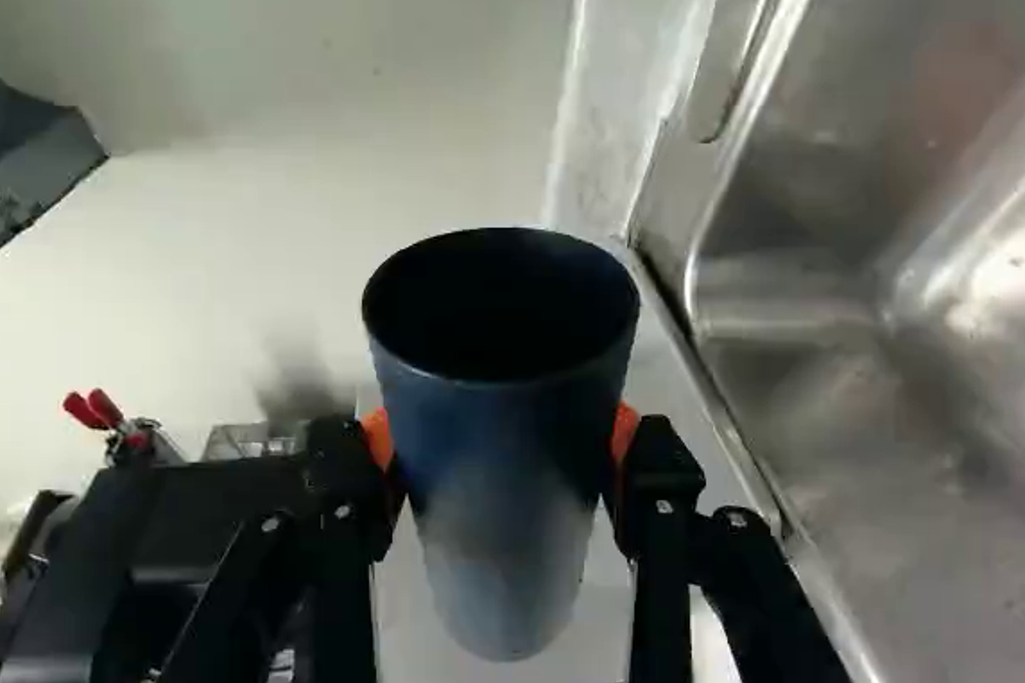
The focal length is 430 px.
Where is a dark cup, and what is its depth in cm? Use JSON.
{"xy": [502, 328], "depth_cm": 15.5}
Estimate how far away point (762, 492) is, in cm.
26.4
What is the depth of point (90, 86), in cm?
36.1
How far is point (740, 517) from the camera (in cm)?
12.1
